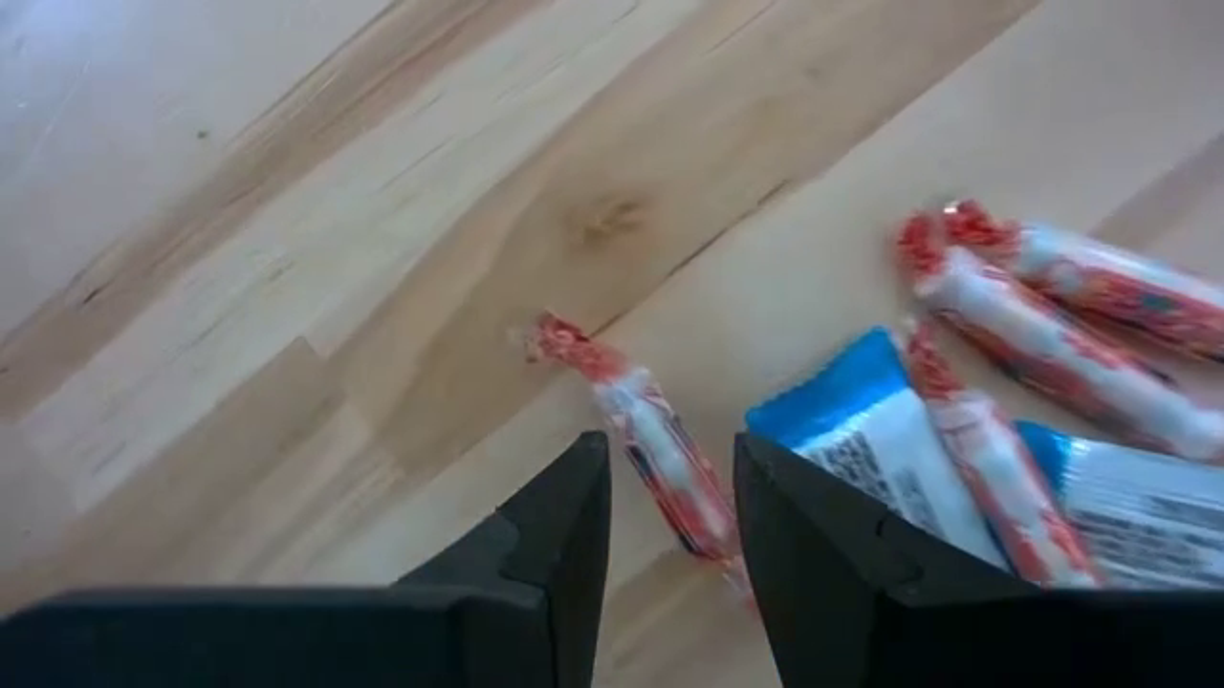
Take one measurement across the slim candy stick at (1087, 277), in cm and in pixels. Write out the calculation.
Actual span ≈ 1.3 cm
Edges: (1075, 308), (1101, 242)
Span in pixels = sqrt((1101 - 1075)^2 + (308 - 242)^2) = 71 px
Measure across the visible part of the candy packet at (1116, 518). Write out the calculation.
Actual span ≈ 2.4 cm
Edges: (1103, 573), (1134, 449)
Span in pixels = sqrt((1134 - 1103)^2 + (573 - 449)^2) = 128 px
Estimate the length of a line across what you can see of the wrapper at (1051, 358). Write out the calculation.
Actual span ≈ 1.4 cm
Edges: (1032, 386), (1076, 323)
Span in pixels = sqrt((1076 - 1032)^2 + (386 - 323)^2) = 77 px
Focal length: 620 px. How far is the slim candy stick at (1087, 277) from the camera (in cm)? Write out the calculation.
Depth = focal length * actual span / span in pixels = 620 * 1.3 / 71 = 11.4 cm
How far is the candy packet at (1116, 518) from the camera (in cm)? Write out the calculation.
Depth = focal length * actual span / span in pixels = 620 * 2.4 / 128 = 11.6 cm
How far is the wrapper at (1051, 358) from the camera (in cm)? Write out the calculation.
Depth = focal length * actual span / span in pixels = 620 * 1.4 / 77 = 11.3 cm
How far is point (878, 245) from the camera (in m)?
0.126
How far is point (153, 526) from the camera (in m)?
0.137
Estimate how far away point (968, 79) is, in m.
0.124
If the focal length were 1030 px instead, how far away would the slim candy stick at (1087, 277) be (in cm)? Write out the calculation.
Depth = focal length * actual span / span in pixels = 1030 * 1.3 / 71 = 18.9 cm
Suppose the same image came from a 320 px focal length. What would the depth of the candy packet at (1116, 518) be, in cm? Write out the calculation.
Depth = focal length * actual span / span in pixels = 320 * 2.4 / 128 = 6.0 cm
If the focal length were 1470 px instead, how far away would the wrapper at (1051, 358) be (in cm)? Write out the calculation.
Depth = focal length * actual span / span in pixels = 1470 * 1.4 / 77 = 26.7 cm
